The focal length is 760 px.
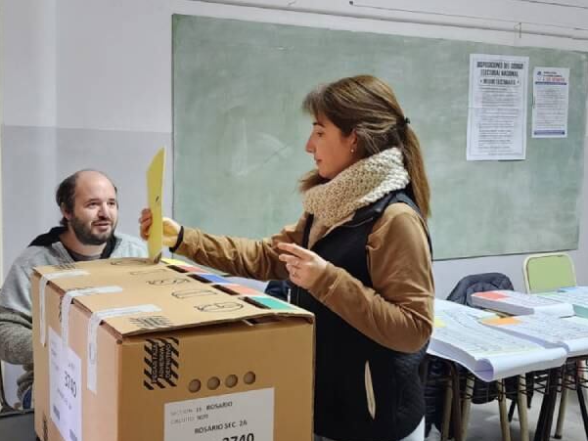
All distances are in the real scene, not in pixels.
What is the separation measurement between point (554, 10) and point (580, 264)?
164cm

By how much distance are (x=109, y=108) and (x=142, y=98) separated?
156 millimetres

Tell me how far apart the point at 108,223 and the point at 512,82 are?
292cm

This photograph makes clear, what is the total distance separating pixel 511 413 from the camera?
3.69 m

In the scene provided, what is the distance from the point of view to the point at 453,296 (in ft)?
11.8

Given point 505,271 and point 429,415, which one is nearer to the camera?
point 429,415

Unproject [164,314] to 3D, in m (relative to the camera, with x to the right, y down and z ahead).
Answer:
(-0.17, 0.12, 1.02)

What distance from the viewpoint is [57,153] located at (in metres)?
3.24

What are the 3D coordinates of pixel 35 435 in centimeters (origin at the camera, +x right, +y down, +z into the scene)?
(-51, 42, 151)

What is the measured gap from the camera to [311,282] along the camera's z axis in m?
1.42

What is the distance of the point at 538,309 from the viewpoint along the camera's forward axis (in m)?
2.96

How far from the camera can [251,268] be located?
178 centimetres

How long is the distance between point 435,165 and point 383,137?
2713mm

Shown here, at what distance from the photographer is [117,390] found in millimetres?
932

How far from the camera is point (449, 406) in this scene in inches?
122

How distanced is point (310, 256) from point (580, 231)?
3.96 meters

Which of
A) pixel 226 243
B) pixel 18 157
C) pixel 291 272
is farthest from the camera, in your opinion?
pixel 18 157

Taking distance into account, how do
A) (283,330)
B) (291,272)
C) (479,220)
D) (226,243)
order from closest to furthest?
1. (283,330)
2. (291,272)
3. (226,243)
4. (479,220)

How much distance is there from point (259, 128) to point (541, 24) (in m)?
2.03

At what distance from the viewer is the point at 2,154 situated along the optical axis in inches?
118

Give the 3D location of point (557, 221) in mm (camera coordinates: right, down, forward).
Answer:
(1675, 6, 4806)

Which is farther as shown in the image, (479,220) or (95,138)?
(479,220)
